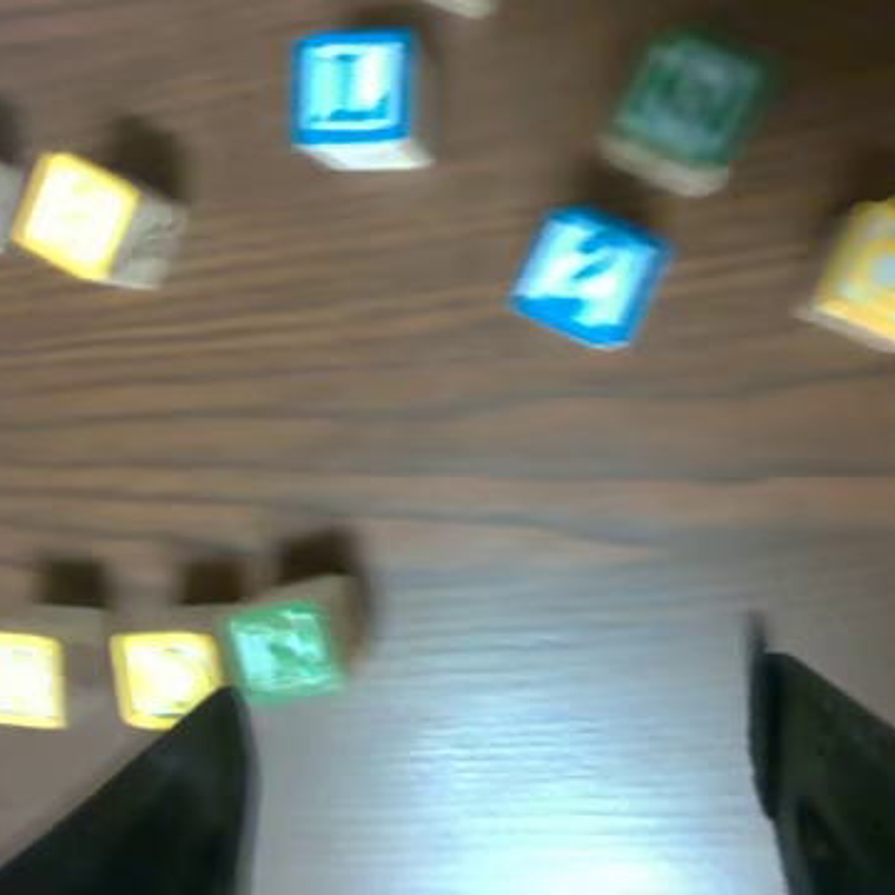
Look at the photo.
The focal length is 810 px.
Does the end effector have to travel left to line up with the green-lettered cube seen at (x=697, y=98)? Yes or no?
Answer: No
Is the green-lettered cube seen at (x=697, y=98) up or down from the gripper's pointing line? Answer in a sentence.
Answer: In the gripper's frame, the vertical direction toward the green-lettered cube seen at (x=697, y=98) is up.
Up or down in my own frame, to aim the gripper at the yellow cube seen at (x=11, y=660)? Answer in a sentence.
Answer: In the end effector's frame, pointing straight at the yellow cube seen at (x=11, y=660) requires the gripper to move down.
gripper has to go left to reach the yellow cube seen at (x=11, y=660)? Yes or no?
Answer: Yes
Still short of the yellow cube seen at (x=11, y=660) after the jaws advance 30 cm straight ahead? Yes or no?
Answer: No
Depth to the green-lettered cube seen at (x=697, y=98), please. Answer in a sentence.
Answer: The distance from the camera to the green-lettered cube seen at (x=697, y=98) is 20.4 cm.
